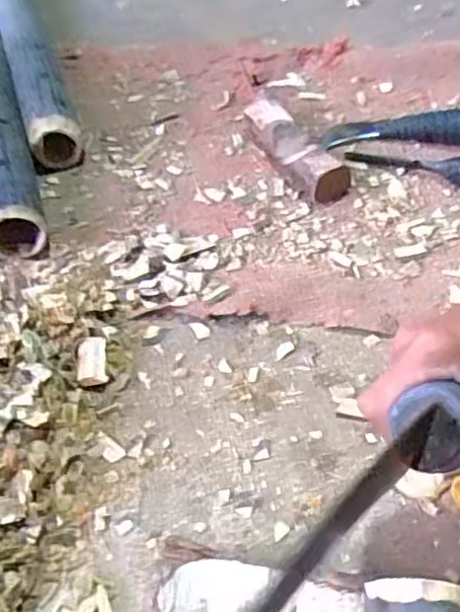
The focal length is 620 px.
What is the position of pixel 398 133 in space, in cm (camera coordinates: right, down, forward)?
(19.5, -19.9, 70.5)

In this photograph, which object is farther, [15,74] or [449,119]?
[15,74]

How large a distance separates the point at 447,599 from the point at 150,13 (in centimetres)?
87.3

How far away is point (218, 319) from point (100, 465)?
0.541ft

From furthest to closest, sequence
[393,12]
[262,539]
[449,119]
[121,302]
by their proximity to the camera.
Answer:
[393,12] → [449,119] → [121,302] → [262,539]

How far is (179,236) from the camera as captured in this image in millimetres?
635

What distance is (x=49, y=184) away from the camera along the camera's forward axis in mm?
708

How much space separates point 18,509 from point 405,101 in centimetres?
61.1

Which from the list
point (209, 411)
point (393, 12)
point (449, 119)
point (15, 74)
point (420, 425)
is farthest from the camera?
point (393, 12)

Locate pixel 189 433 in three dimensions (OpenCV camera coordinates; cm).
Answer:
(-3.3, 10.7, 52.0)

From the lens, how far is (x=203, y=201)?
67.5 centimetres

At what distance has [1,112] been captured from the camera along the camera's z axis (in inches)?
27.68

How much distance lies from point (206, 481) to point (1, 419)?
16.5 centimetres

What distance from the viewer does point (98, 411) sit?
1.754 feet

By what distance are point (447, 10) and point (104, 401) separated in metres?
0.727

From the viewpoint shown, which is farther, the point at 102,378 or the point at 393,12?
the point at 393,12

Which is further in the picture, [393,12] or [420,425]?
[393,12]

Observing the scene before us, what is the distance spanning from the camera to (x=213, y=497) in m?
0.486

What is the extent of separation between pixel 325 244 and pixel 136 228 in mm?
195

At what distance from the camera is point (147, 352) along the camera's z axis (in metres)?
0.570

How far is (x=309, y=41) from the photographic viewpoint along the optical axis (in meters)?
0.837

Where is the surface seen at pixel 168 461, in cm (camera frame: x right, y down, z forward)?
(-4.9, 12.6, 50.8)

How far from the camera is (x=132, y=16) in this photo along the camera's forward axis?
0.930 meters
